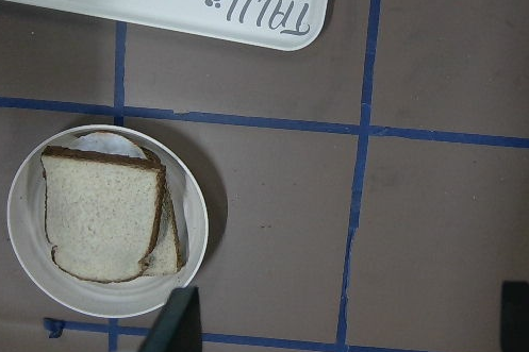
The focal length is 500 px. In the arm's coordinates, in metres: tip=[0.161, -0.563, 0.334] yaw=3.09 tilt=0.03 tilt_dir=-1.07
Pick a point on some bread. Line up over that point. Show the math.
Bread: pixel (103, 197)
Where the gripper would land: (328, 144)
Gap right in the image ≈ -0.211 m
Gap up in the image ≈ -0.040 m
Image right, in the arm's axes = (cos(yaw), sin(yaw)) = (cos(3.09), sin(3.09)) = (-0.999, 0.052)
Image up, in the arm's axes = (-sin(yaw), cos(yaw)) = (-0.052, -0.999)
Move = gap right × image right + gap up × image up = -0.211 × (-0.999, 0.052) + (-0.040) × (-0.052, -0.999) = (0.213, 0.029) m
Goal = tip + move = (0.161, -0.563) + (0.213, 0.029) = (0.374, -0.534) m
Length of the move = √(0.213² + 0.029²) = 0.215 m
Already lined up (within 0.02 m)? 0.215 ≥ 0.02, so no
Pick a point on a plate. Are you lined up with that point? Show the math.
Plate: pixel (136, 297)
Where the gripper would land: (328, 144)
Gap right in the image ≈ -0.202 m
Gap up in the image ≈ -0.157 m
Image right, in the arm's axes = (cos(yaw), sin(yaw)) = (cos(3.09), sin(3.09)) = (-0.999, 0.052)
Image up, in the arm's axes = (-sin(yaw), cos(yaw)) = (-0.052, -0.999)
Move = gap right × image right + gap up × image up = -0.202 × (-0.999, 0.052) + (-0.157) × (-0.052, -0.999) = (0.210, 0.146) m
Goal = tip + move = (0.161, -0.563) + (0.210, 0.146) = (0.371, -0.417) m
Length of the move = √(0.210² + 0.146²) = 0.256 m
Lined up (within 0.02 m)? 0.256 ≥ 0.02, so no
